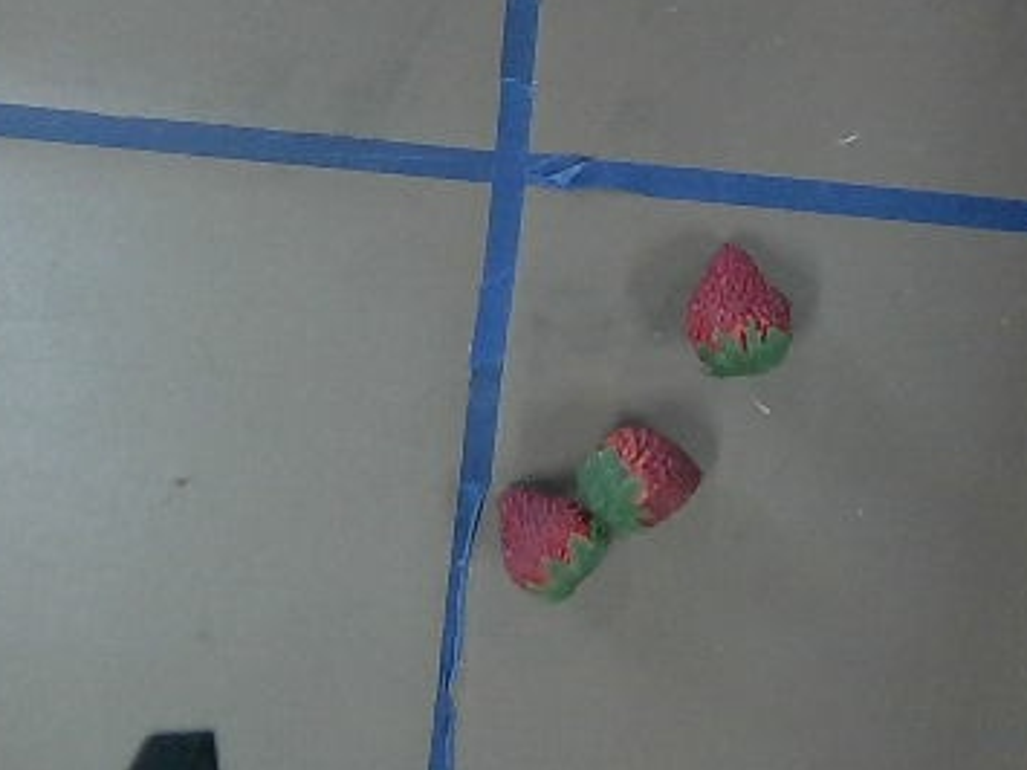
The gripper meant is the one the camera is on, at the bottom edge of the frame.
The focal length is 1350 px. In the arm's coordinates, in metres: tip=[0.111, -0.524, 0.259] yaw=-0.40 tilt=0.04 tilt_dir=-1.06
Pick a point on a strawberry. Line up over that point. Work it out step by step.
Strawberry: at (736, 322)
Spot straight below the gripper: (540, 348)
Offset right in the picture ≈ 0.056 m
Offset up in the picture ≈ 0.011 m
Picture right, in the arm's axes = (cos(yaw), sin(yaw)) = (cos(-0.40), sin(-0.40)) = (0.921, -0.389)
Picture up, in the arm's axes = (-sin(yaw), cos(yaw)) = (0.389, 0.921)
Move = offset right × picture right + offset up × picture up = 0.056 × (0.921, -0.389) + 0.011 × (0.389, 0.921) = (0.056, -0.012) m
Goal = tip + move = (0.111, -0.524) + (0.056, -0.012) = (0.167, -0.536) m
Distance to move = √(0.056² + (-0.012)²) = 0.057 m
Lined up before moving (within 0.02 m)? 0.057 ≥ 0.02, so no
